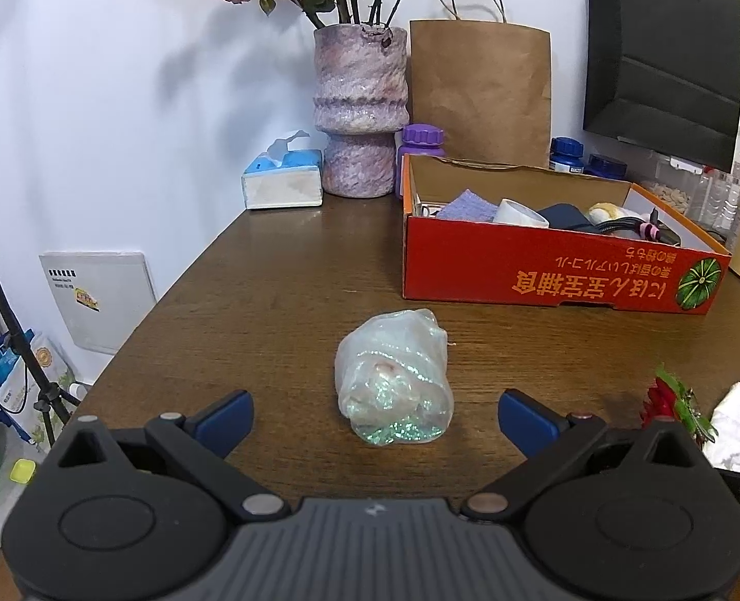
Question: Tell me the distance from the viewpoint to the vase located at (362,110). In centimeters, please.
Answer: It's 43.7cm away.

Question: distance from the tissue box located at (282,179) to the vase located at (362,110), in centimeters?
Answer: Roughly 13.4cm in a straight line.

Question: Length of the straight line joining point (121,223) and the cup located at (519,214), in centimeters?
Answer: Around 78.2cm.

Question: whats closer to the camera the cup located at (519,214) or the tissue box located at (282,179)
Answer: The cup is the nearer one.

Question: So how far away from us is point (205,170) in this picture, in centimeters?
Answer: Around 62.7cm.

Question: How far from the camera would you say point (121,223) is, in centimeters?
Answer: Approximately 69.9cm.

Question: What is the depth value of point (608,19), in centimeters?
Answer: It's roughly 35.7cm from the lens.

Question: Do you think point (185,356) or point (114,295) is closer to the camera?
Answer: Point (185,356) is the nearer one.

